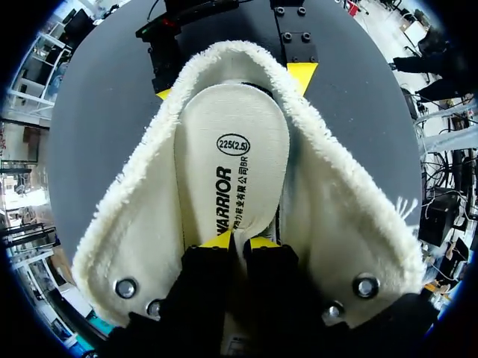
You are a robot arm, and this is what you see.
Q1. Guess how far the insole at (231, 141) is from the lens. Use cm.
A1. 8.0 centimetres

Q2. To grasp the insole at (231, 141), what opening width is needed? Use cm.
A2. 6.1 centimetres

